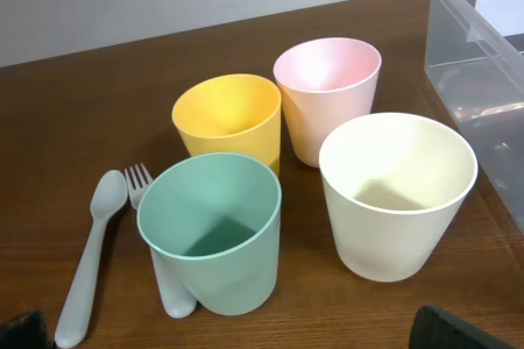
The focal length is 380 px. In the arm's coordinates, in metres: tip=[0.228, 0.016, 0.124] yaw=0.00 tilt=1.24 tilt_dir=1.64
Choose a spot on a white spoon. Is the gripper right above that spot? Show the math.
White spoon: pixel (111, 193)
Going straight down, the gripper lands: below the picture
Gap right in the picture ~ -0.135 m
Gap up in the picture ~ 0.190 m
Picture right, in the arm's axes = (cos(yaw), sin(yaw)) = (cos(0.00), sin(0.00)) = (1.000, 0.000)
Picture up, in the arm's axes = (-sin(yaw), cos(yaw)) = (0.000, 1.000)
Move = gap right * picture right + gap up * picture up = -0.135 * (1.000, 0.000) + 0.190 * (0.000, 1.000) = (-0.135, 0.190) m
New position = tip + move = (0.228, 0.016) + (-0.135, 0.190) = (0.093, 0.206) m
Length of the move = sqrt((-0.135)**2 + 0.190**2) = 0.233 m
Lined up (within 0.02 m)? 0.233 >= 0.02, so no
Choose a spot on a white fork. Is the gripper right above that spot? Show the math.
White fork: pixel (178, 299)
Going straight down, the gripper lands: below the picture
Gap right in the picture ~ -0.062 m
Gap up in the picture ~ 0.084 m
Picture right, in the arm's axes = (cos(yaw), sin(yaw)) = (cos(0.00), sin(0.00)) = (1.000, 0.000)
Picture up, in the arm's axes = (-sin(yaw), cos(yaw)) = (0.000, 1.000)
Move = gap right * picture right + gap up * picture up = -0.062 * (1.000, 0.000) + 0.084 * (0.000, 1.000) = (-0.062, 0.084) m
New position = tip + move = (0.228, 0.016) + (-0.062, 0.084) = (0.166, 0.100) m
Length of the move = sqrt((-0.062)**2 + 0.084**2) = 0.104 m
Lined up (within 0.02 m)? 0.104 >= 0.02, so no
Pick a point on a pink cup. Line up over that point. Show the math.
Pink cup: pixel (325, 70)
Going straight down, the gripper lands: below the picture
Gap right in the picture ~ 0.061 m
Gap up in the picture ~ 0.248 m
Picture right, in the arm's axes = (cos(yaw), sin(yaw)) = (cos(0.00), sin(0.00)) = (1.000, 0.000)
Picture up, in the arm's axes = (-sin(yaw), cos(yaw)) = (0.000, 1.000)
Move = gap right * picture right + gap up * picture up = 0.061 * (1.000, 0.000) + 0.248 * (0.000, 1.000) = (0.061, 0.248) m
New position = tip + move = (0.228, 0.016) + (0.061, 0.248) = (0.289, 0.264) m
Length of the move = sqrt(0.061**2 + 0.248**2) = 0.255 m
Lined up before moving (within 0.02 m)? 0.255 >= 0.02, so no
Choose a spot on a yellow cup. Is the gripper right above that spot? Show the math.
Yellow cup: pixel (227, 109)
Going straight down, the gripper lands: below the picture
Gap right in the picture ~ -0.021 m
Gap up in the picture ~ 0.214 m
Picture right, in the arm's axes = (cos(yaw), sin(yaw)) = (cos(0.00), sin(0.00)) = (1.000, 0.000)
Picture up, in the arm's axes = (-sin(yaw), cos(yaw)) = (0.000, 1.000)
Move = gap right * picture right + gap up * picture up = -0.021 * (1.000, 0.000) + 0.214 * (0.000, 1.000) = (-0.021, 0.214) m
New position = tip + move = (0.228, 0.016) + (-0.021, 0.214) = (0.207, 0.230) m
Length of the move = sqrt((-0.021)**2 + 0.214**2) = 0.215 m
Lined up (within 0.02 m)? 0.215 >= 0.02, so no
